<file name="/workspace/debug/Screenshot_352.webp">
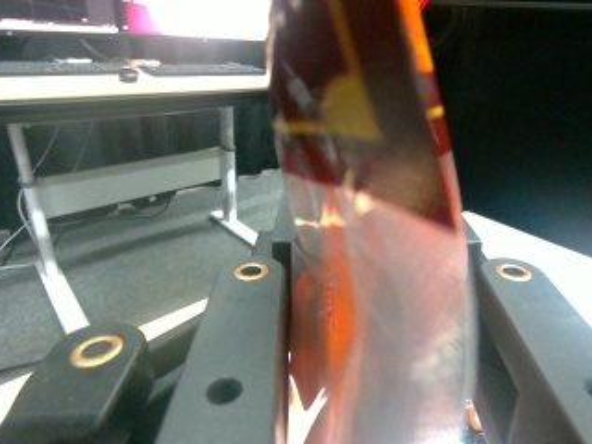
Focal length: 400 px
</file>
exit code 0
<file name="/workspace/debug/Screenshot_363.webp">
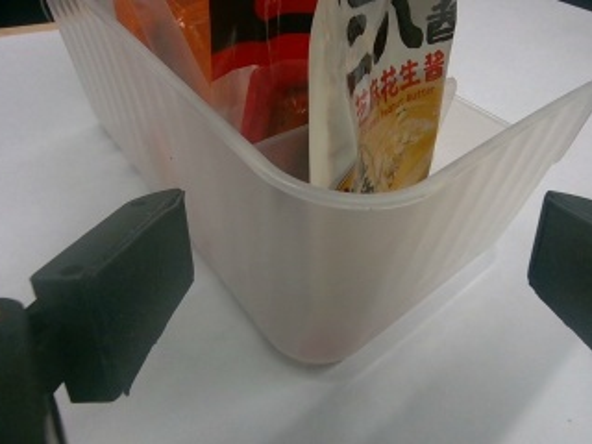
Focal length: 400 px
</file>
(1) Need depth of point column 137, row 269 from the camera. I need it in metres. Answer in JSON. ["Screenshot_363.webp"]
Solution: {"estimate_m": 0.08}
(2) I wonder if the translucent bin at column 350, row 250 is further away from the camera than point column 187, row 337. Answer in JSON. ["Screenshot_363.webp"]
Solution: {"estimate": false}
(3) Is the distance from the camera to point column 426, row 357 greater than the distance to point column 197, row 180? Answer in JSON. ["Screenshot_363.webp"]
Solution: {"estimate": true}
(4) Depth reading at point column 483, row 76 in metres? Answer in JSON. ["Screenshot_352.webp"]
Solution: {"estimate_m": 1.22}
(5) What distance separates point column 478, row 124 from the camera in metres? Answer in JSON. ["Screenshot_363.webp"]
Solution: {"estimate_m": 0.19}
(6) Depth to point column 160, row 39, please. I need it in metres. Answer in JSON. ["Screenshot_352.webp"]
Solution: {"estimate_m": 1.65}
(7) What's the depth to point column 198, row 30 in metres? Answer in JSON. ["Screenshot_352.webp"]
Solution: {"estimate_m": 1.65}
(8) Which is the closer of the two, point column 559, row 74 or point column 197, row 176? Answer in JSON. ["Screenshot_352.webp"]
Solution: {"estimate": "point column 559, row 74"}
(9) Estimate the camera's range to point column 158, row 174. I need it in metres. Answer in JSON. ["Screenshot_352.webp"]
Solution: {"estimate_m": 1.75}
